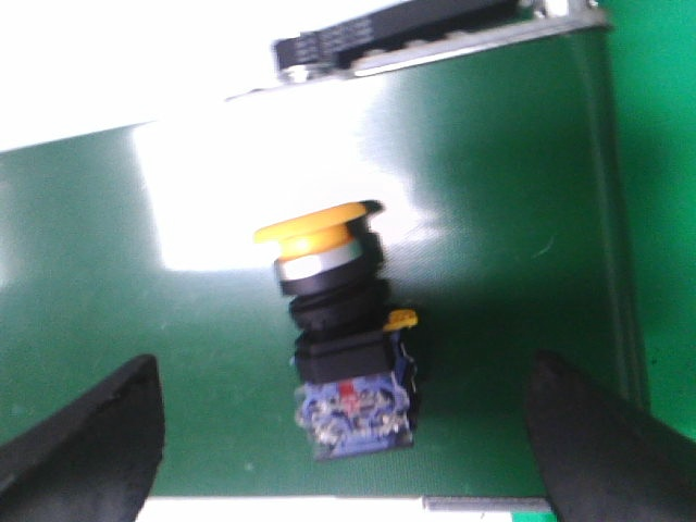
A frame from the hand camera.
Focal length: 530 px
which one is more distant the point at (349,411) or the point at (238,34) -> The point at (238,34).
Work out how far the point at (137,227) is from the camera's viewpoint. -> About 21.2cm.
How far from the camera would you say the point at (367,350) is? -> About 16.6cm.
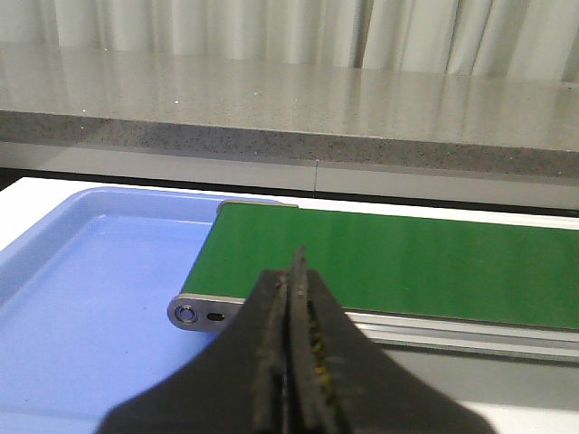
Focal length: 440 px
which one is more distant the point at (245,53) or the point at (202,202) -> The point at (245,53).
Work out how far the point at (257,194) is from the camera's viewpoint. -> About 64.5cm.
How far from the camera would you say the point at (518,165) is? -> About 59.2cm.
